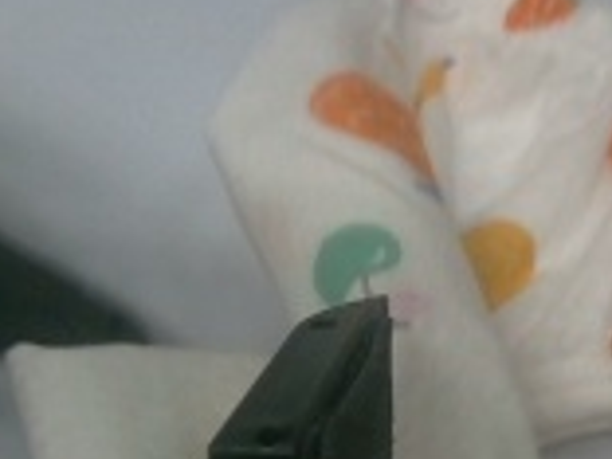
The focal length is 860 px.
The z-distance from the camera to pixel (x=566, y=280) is 167 millimetres.
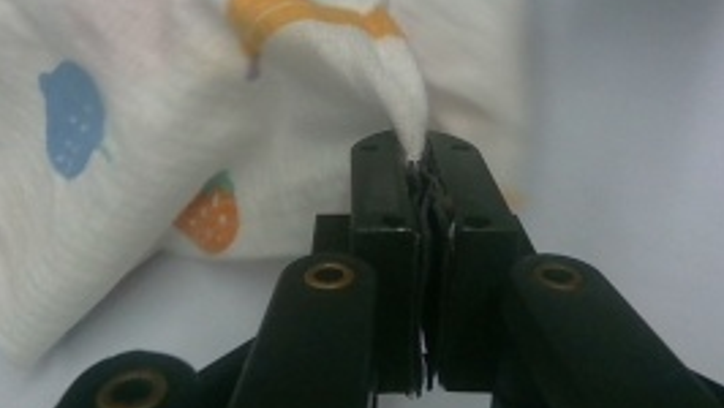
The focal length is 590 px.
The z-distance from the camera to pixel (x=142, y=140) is 127 millimetres.
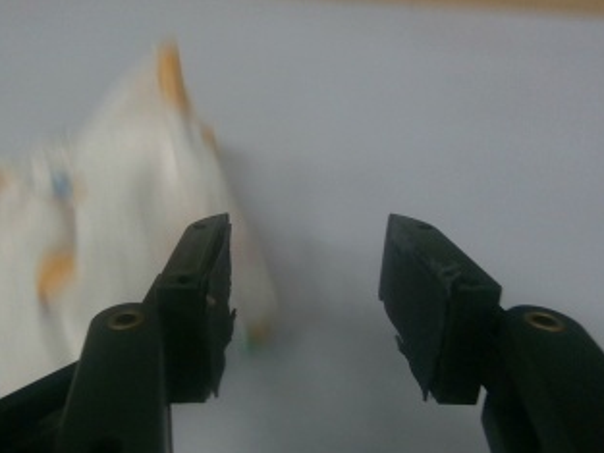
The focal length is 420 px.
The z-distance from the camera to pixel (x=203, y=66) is 250 millimetres.
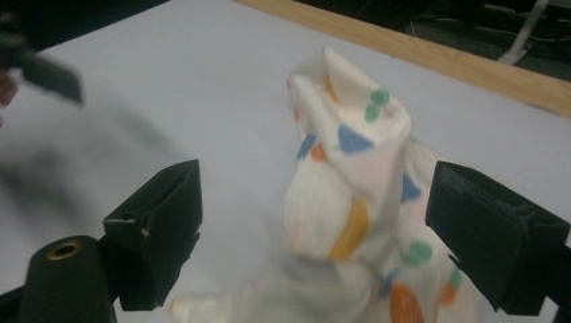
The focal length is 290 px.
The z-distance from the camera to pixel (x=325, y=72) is 225 millimetres.
